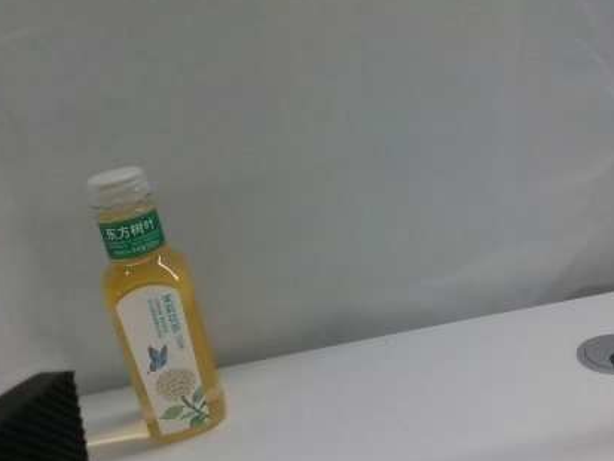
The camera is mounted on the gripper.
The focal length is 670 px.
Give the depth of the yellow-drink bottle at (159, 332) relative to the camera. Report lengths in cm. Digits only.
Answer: 50
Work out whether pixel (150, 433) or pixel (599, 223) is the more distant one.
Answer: pixel (599, 223)
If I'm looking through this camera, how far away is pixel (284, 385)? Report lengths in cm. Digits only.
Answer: 58
